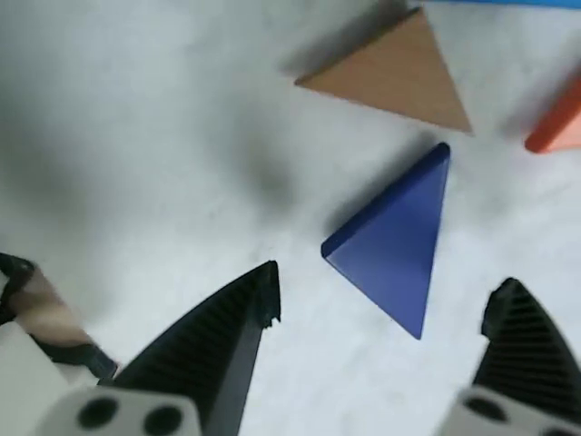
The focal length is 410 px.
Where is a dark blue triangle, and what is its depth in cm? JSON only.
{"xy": [384, 247], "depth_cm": 13.0}
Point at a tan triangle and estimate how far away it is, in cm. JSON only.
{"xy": [398, 74], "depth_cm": 10.5}
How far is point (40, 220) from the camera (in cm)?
13.6
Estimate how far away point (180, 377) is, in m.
0.08
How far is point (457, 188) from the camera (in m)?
0.13
